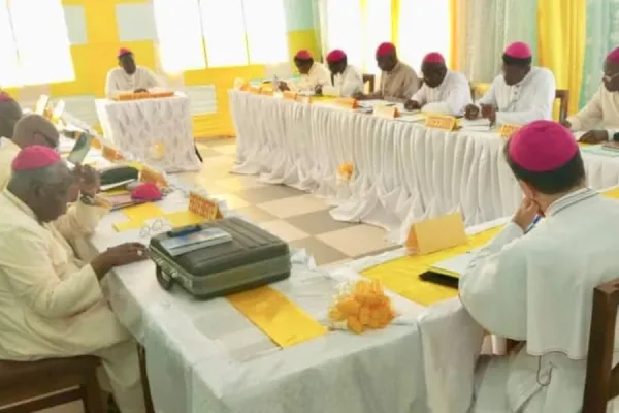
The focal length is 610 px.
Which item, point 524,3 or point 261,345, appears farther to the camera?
point 524,3

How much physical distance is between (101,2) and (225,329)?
288 inches

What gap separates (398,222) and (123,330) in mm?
2632

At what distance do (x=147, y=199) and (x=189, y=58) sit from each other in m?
6.04

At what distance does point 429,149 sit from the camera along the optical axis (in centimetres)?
384

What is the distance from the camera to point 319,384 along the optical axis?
130cm

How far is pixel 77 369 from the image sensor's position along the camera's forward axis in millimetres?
1968

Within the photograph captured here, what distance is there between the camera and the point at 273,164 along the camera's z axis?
235 inches

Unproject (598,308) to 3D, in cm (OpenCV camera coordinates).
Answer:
(58, 20, 122)

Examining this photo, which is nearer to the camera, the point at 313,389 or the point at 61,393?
the point at 313,389

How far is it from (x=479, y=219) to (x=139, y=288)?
2333 millimetres

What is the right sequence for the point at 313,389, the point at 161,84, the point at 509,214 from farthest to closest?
the point at 161,84 → the point at 509,214 → the point at 313,389

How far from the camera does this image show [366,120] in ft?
14.5

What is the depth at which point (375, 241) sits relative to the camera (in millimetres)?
4137

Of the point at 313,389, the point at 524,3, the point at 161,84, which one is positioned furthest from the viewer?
the point at 161,84

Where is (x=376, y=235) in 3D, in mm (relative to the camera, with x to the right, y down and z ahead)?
(464, 205, 4238)

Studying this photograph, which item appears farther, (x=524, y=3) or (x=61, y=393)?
(x=524, y=3)

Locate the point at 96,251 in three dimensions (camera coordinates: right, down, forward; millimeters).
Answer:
(-769, 162, 2195)

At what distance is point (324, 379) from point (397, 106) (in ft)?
11.9

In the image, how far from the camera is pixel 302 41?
28.9ft

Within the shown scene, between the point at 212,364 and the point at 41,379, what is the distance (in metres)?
0.91

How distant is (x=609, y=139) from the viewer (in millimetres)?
3084

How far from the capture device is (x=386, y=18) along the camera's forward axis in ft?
23.4
